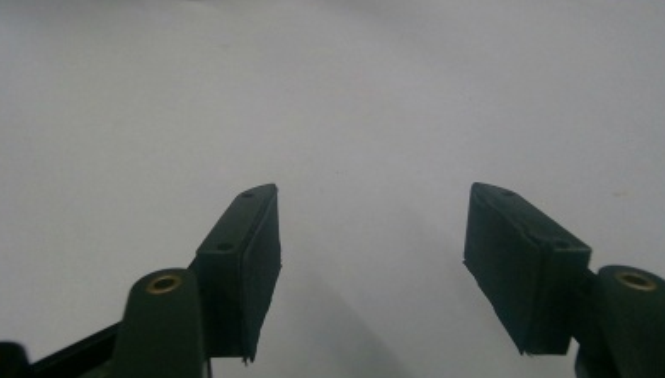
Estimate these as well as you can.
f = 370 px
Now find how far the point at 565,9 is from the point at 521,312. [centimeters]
About 31.7 centimetres

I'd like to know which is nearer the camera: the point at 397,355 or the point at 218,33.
The point at 397,355

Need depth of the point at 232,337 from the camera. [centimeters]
About 7.2 centimetres

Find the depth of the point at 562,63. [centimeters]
About 24.7 centimetres

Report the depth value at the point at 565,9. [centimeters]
About 29.3 centimetres

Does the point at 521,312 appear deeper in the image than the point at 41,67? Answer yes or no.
No

